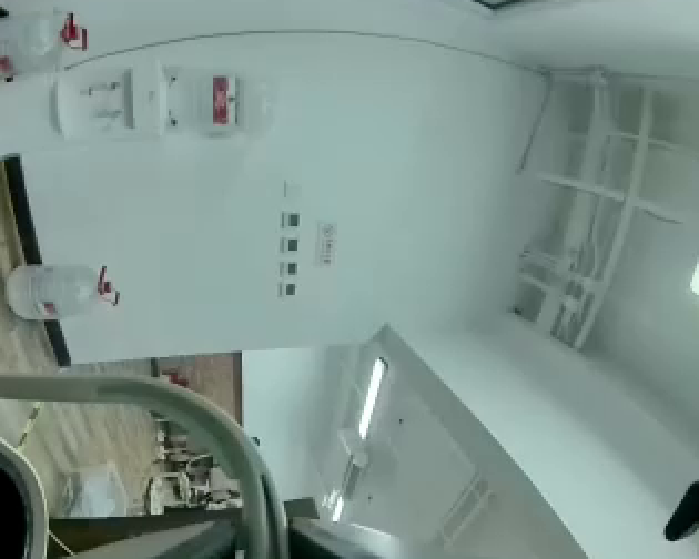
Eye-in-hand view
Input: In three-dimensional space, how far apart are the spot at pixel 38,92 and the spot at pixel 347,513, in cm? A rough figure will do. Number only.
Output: 558
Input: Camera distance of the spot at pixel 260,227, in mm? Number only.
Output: 1668
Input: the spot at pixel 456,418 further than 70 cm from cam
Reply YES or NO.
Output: YES.
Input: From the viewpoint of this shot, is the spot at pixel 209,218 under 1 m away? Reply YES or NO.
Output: NO.
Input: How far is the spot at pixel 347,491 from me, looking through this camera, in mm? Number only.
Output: 4223
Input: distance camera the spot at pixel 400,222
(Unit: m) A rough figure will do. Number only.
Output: 1.97
